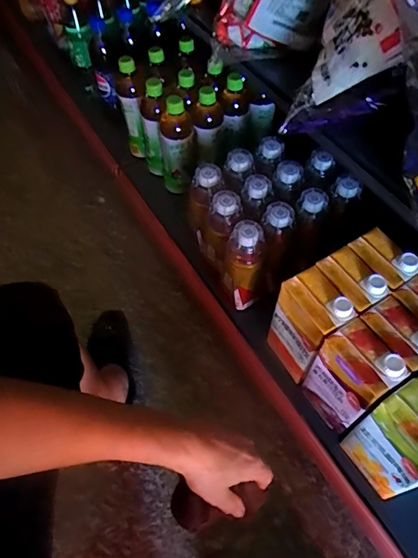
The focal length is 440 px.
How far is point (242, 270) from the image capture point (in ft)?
2.347

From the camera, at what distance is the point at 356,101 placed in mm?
402

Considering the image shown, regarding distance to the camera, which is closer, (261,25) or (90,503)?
(261,25)

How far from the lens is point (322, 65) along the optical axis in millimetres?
423

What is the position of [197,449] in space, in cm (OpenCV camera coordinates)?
(-1.0, 15.4, 39.6)

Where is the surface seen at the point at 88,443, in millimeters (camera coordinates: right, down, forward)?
(-99, 136, 361)

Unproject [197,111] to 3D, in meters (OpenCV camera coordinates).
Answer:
(-0.023, -0.350, 0.914)

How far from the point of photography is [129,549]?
0.719 m

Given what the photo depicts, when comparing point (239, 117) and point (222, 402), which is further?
point (239, 117)

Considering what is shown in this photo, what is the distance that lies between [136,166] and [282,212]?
539 mm

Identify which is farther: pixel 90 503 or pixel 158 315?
pixel 158 315

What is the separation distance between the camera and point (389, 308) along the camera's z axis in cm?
58.1

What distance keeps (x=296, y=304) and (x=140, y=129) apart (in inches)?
27.14

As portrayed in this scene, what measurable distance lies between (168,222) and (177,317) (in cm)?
32.3

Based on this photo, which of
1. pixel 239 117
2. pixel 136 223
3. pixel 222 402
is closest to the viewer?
pixel 222 402

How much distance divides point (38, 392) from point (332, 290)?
0.404 metres

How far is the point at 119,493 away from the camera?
0.762 metres

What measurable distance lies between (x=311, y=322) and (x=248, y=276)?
0.166 metres

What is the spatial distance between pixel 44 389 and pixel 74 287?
2.450 ft

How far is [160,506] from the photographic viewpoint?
743 mm

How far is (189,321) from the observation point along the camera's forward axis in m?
0.945

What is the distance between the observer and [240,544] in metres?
0.700

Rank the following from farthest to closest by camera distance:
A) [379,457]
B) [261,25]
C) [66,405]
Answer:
1. [379,457]
2. [261,25]
3. [66,405]
